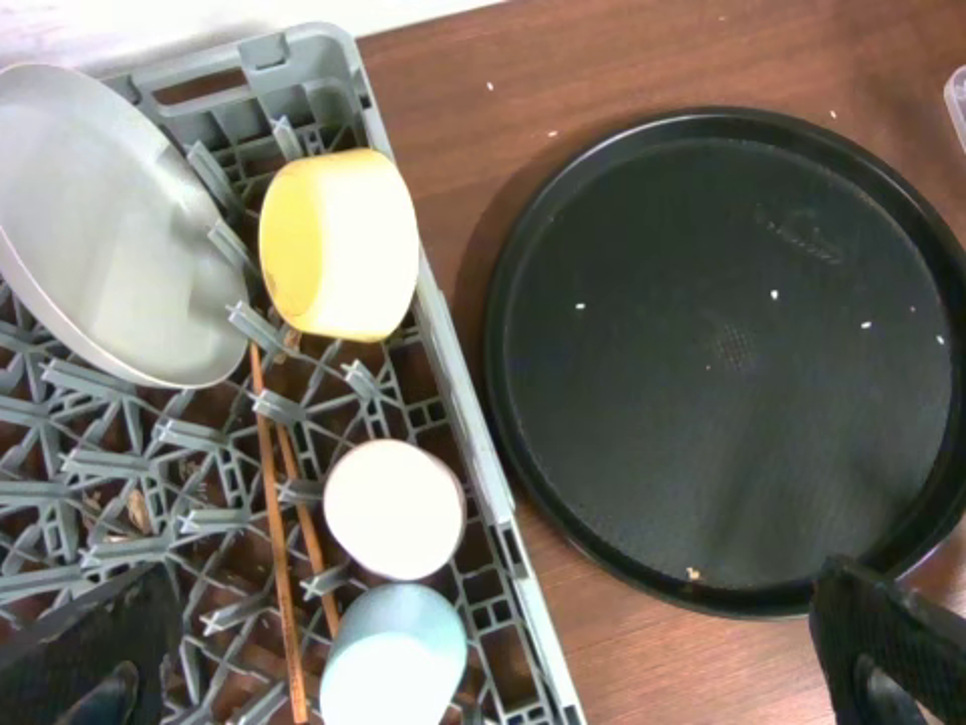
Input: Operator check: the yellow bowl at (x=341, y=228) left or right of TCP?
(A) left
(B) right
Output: (A) left
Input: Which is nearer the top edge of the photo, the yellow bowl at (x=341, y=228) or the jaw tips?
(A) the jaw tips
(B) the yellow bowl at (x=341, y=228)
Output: (B) the yellow bowl at (x=341, y=228)
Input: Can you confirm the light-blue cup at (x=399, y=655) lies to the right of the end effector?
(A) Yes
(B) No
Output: (B) No
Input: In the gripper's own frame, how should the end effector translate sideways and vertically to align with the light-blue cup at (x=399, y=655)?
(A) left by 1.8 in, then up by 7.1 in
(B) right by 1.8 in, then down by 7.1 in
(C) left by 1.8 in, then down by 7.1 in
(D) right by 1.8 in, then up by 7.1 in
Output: (C) left by 1.8 in, then down by 7.1 in
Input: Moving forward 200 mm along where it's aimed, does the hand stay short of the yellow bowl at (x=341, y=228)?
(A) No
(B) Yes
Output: (B) Yes
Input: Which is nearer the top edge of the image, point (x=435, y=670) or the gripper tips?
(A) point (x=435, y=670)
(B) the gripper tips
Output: (B) the gripper tips
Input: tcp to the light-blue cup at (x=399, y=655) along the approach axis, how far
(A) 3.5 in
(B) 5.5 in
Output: (B) 5.5 in
